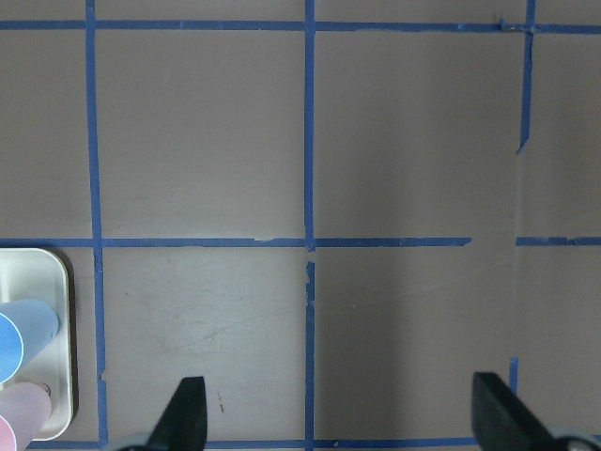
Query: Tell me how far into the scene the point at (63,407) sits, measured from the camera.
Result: 49.8 centimeters
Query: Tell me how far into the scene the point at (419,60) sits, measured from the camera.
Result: 48.3 centimeters
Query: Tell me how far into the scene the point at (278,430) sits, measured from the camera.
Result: 51.1 centimeters
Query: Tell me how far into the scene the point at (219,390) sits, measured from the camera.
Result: 50.6 centimeters
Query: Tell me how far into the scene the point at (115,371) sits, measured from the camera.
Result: 50.3 centimeters
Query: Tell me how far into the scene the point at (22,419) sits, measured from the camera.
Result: 44.0 centimeters
